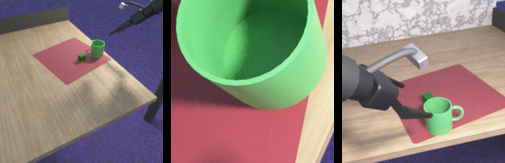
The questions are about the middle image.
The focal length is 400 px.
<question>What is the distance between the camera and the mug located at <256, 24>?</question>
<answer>30.9 centimeters</answer>
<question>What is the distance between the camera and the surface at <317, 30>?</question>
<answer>23.4 centimeters</answer>
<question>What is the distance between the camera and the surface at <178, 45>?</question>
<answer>32.8 centimeters</answer>
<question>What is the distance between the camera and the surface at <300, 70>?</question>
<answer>23.5 centimeters</answer>
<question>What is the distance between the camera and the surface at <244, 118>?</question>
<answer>29.7 centimeters</answer>
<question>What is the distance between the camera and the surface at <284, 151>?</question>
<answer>28.4 centimeters</answer>
